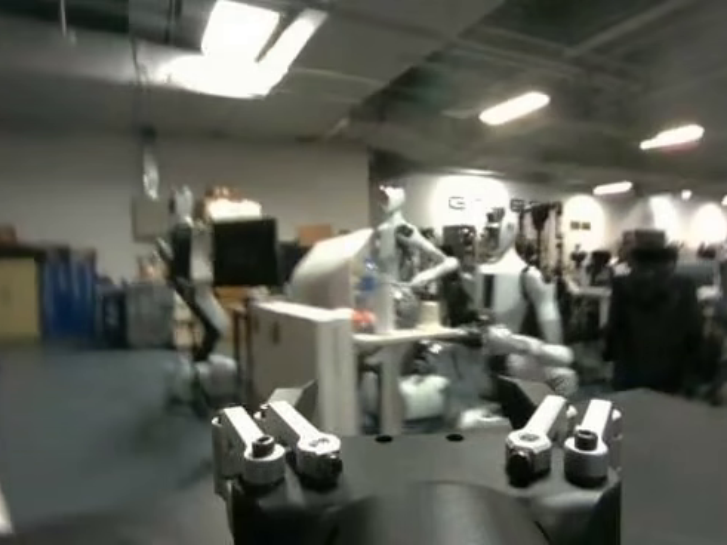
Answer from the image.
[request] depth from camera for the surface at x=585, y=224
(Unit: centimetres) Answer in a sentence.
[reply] Judging by eye, the surface at x=585, y=224 is 661 cm from the camera.
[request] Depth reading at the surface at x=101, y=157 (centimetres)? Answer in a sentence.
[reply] From where the picture was taken, the surface at x=101, y=157 is about 707 cm away.
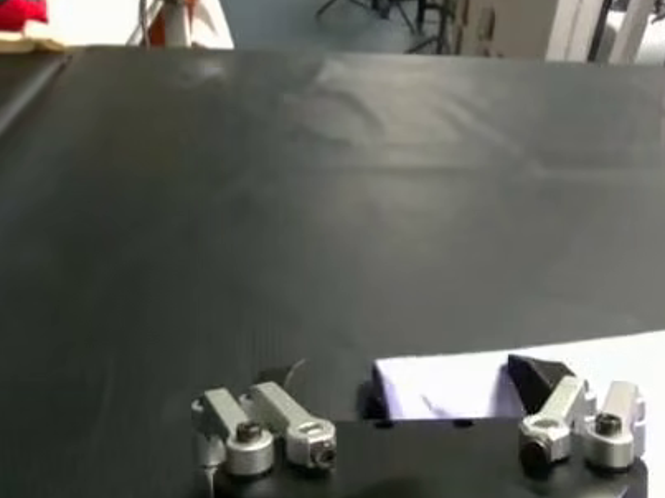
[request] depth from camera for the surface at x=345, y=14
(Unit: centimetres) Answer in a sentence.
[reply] Judging by eye, the surface at x=345, y=14 is 314 cm from the camera.
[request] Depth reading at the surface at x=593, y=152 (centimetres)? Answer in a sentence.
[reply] From where the picture was taken, the surface at x=593, y=152 is about 39 cm away.
